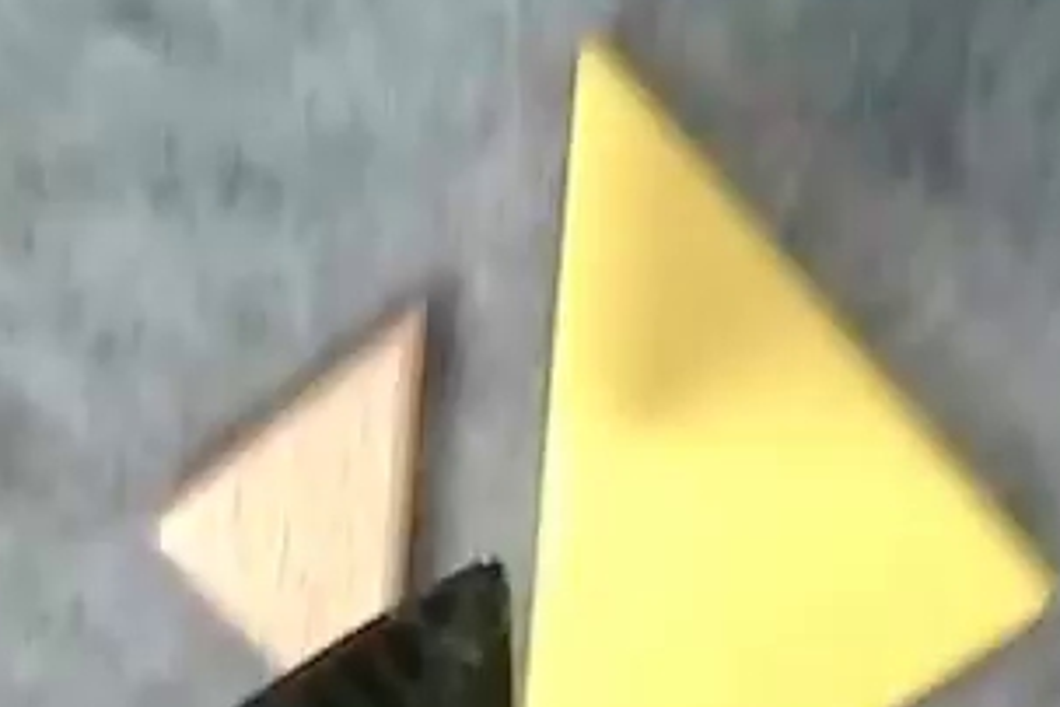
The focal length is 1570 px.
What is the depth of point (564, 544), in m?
0.149
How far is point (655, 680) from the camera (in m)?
0.154
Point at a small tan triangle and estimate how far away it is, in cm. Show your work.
Position in the image: (295, 526)
Opposite edges: (279, 413), (404, 569)
Apparent size = sqrt((404 - 279)^2 + (569 - 413)^2) = 200 px
True size: about 1.9 cm
Distance = focal length * true size / apparent size = 1570 * 1.9 / 200 = 14.9 cm
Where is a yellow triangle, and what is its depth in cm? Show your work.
Position in the image: (774, 558)
Opposite edges: (544, 501), (1025, 539)
Apparent size = sqrt((1025 - 544)^2 + (539 - 501)^2) = 482 px
True size: about 4.6 cm
Distance = focal length * true size / apparent size = 1570 * 4.6 / 482 = 15.0 cm
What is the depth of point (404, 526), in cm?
15.3
